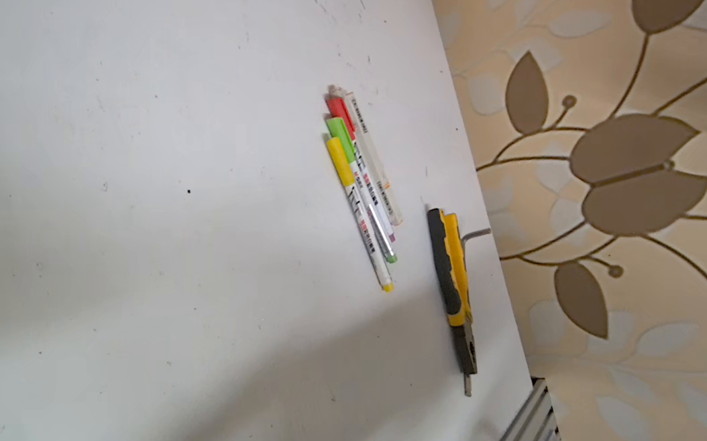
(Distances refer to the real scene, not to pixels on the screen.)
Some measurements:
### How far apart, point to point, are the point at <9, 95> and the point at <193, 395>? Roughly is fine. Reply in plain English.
The distance of the point at <9, 95> from the point at <193, 395> is about 0.18m.

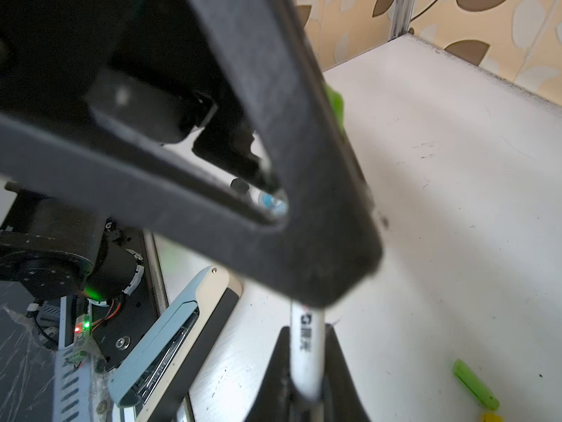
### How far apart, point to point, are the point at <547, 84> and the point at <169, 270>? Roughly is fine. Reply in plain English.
The distance of the point at <547, 84> from the point at <169, 270> is about 0.73m.

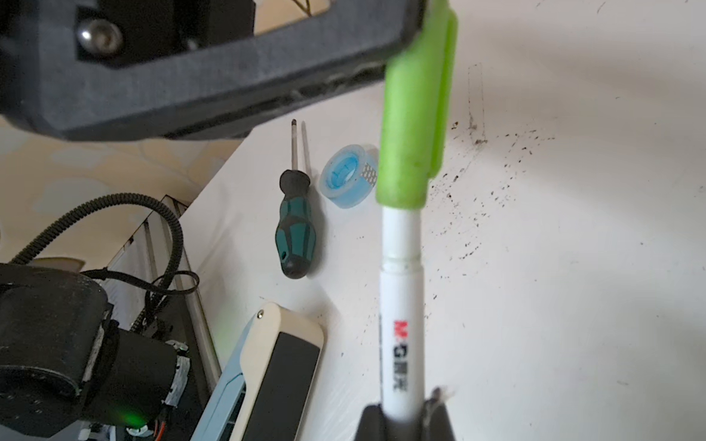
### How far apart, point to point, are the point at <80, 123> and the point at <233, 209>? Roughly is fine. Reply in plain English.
The distance of the point at <80, 123> from the point at <233, 209> is about 0.40m.

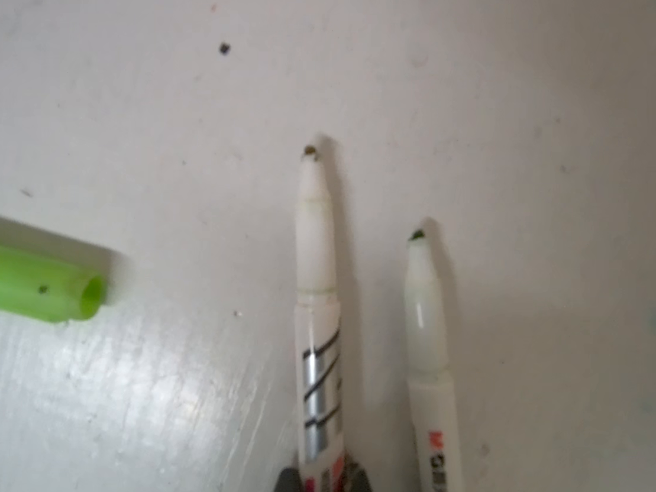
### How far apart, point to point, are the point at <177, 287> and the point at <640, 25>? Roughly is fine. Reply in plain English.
The distance of the point at <177, 287> from the point at <640, 25> is about 0.11m.

